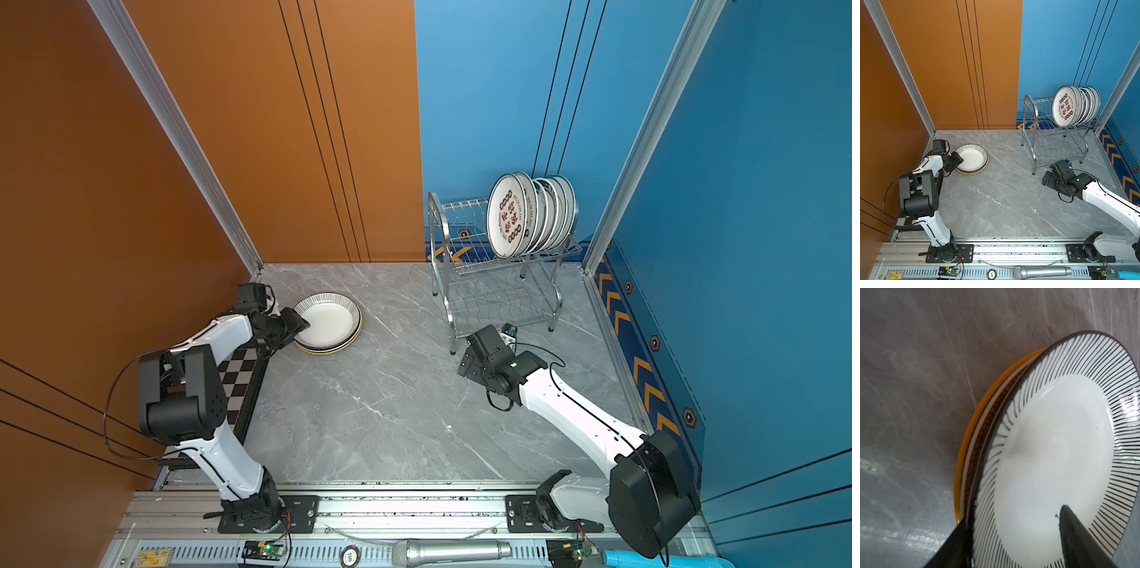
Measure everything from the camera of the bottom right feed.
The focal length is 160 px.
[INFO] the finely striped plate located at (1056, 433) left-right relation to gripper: right
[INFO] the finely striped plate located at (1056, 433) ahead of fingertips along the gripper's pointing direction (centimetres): 6.5
